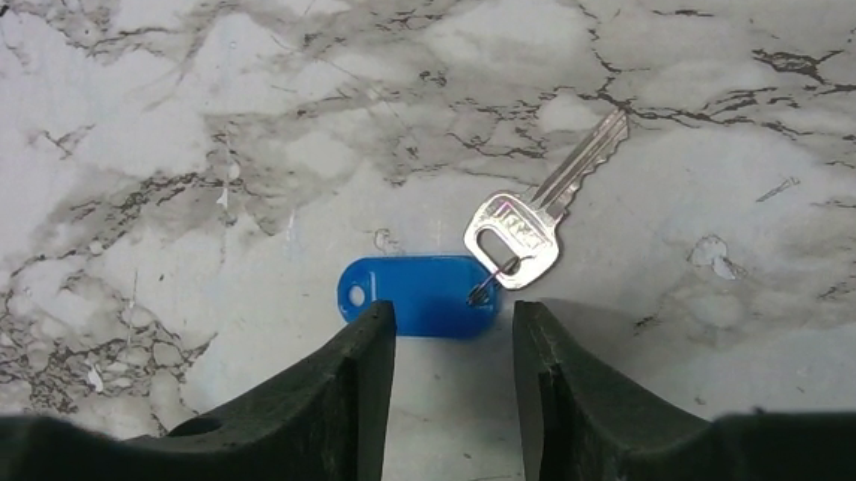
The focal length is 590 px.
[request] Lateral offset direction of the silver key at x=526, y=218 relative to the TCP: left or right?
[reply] right
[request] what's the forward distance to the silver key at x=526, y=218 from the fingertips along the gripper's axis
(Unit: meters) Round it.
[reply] 0.02 meters
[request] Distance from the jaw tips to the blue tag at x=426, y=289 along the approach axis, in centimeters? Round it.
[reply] 1 centimeter
